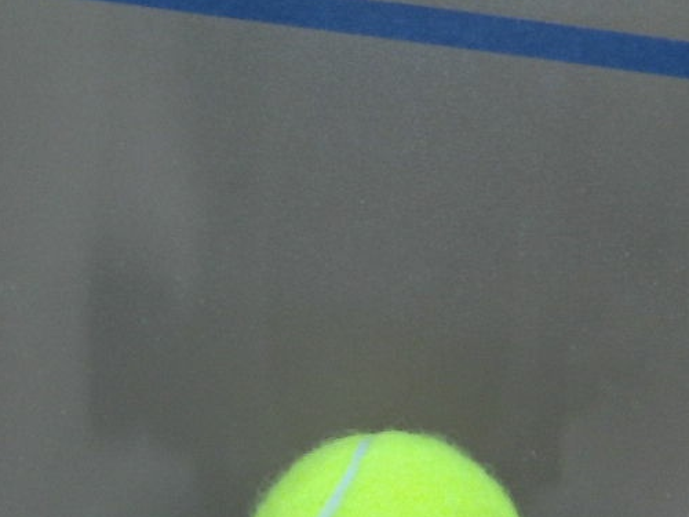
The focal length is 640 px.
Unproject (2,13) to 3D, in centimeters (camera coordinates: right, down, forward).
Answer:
(-9.7, -7.0, 18.1)

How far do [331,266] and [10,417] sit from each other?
0.104 m

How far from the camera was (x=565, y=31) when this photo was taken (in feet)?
0.587

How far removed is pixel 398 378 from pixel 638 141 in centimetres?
9.6

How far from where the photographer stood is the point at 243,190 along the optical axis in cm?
18.2

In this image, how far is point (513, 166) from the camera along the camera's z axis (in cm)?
18.1

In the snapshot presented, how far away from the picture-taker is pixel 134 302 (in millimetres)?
184

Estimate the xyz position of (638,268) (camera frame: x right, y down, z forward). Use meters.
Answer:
(0.085, 0.003, 0.183)

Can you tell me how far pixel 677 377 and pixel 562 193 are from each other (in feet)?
0.207

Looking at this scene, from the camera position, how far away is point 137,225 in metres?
0.183

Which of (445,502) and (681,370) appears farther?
(681,370)

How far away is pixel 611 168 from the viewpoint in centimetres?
18.1

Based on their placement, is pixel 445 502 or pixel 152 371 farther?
pixel 152 371

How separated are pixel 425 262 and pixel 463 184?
2.5 cm

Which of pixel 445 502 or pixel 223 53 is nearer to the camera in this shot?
pixel 445 502

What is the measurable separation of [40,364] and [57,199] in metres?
0.049

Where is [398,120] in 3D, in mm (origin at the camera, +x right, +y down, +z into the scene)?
(15, -39, 181)

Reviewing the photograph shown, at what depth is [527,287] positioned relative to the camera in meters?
0.183

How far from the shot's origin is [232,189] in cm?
18.2

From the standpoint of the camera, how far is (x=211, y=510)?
0.187 m

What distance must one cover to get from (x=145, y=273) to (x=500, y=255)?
0.103 metres
